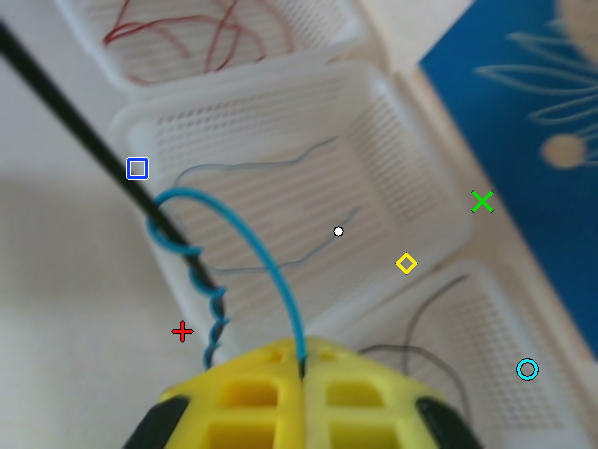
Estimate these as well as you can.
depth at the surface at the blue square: 31.8cm
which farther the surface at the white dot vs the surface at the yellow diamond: the surface at the white dot
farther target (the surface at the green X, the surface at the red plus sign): the surface at the green X
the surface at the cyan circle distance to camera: 41.4cm
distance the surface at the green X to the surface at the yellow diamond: 14.7cm
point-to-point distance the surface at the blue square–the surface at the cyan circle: 46.4cm
